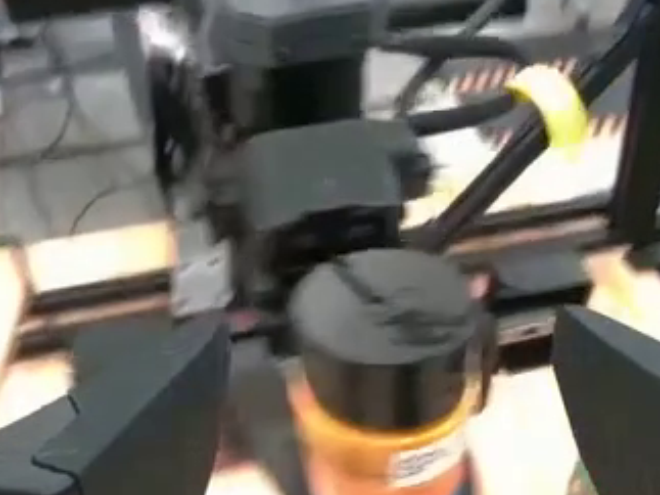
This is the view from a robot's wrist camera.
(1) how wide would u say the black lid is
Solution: Approx. 1.7 inches
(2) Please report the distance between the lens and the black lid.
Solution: Approx. 6.1 inches
